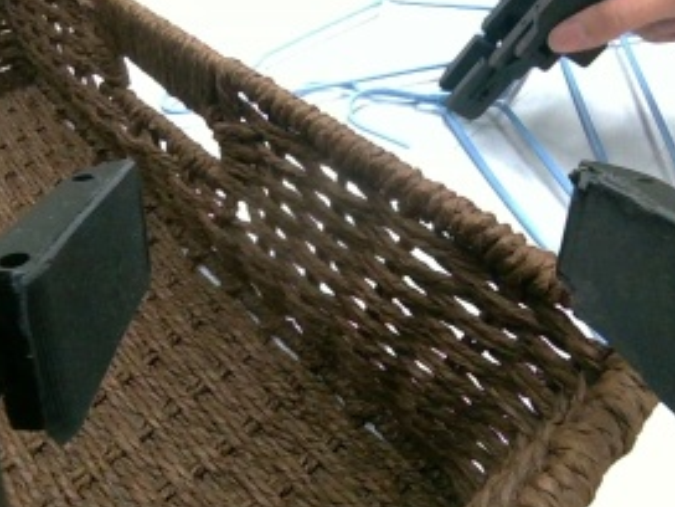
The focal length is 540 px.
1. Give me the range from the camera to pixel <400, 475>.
7.9 inches
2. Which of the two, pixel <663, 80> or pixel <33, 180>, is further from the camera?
pixel <663, 80>
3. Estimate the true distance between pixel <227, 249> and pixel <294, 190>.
2.2 inches
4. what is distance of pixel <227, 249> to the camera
8.7 inches
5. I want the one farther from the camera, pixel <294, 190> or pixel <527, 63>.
pixel <527, 63>
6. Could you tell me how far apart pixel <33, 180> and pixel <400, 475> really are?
9.4 inches
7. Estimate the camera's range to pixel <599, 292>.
3.6 inches
